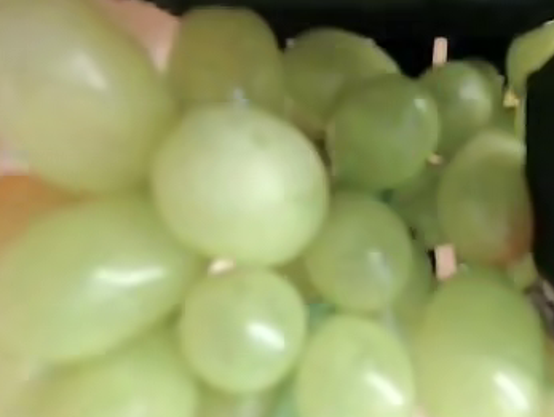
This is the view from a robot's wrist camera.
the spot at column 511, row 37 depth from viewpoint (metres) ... 0.075
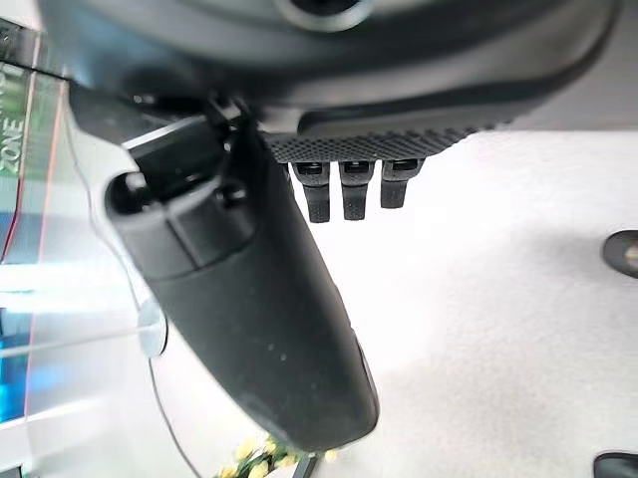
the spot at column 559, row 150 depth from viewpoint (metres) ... 0.445
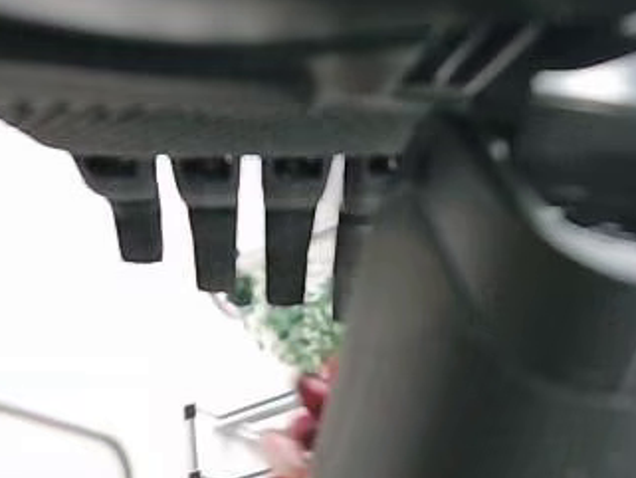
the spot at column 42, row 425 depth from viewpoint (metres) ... 0.852
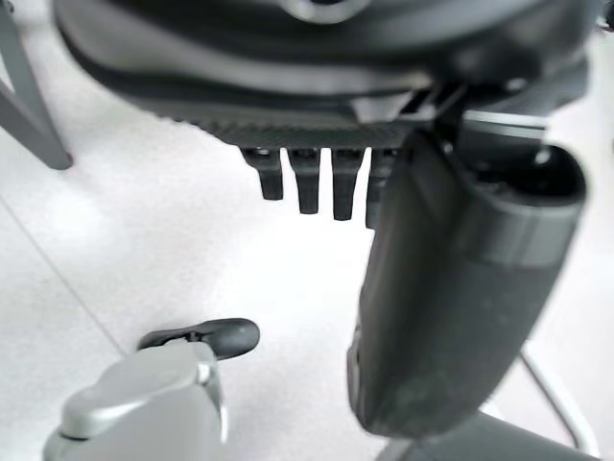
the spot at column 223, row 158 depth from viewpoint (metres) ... 0.549
